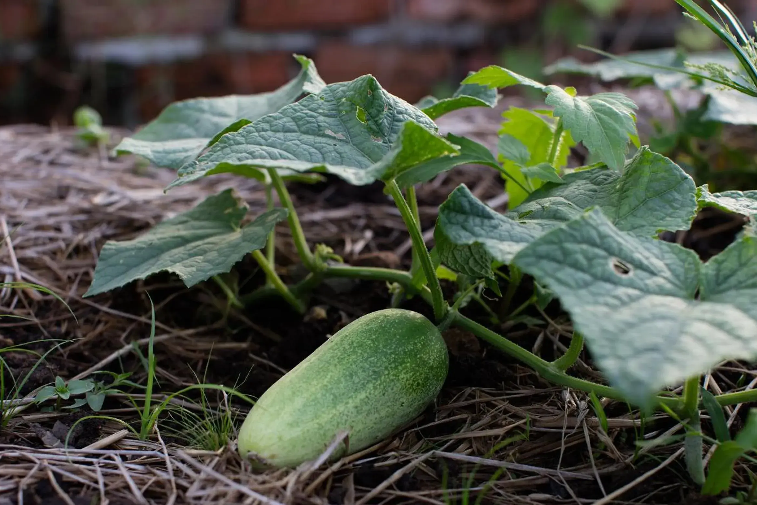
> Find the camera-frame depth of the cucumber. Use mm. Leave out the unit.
703
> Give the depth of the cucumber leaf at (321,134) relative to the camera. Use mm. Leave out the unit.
700
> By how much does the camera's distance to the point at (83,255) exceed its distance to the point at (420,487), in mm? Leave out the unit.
225
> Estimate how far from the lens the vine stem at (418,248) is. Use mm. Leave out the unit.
722
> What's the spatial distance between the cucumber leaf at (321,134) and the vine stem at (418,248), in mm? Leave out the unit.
90
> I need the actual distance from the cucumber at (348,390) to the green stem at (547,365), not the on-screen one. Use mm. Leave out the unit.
122
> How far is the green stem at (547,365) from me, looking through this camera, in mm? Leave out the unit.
720
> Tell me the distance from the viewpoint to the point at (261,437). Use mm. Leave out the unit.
683
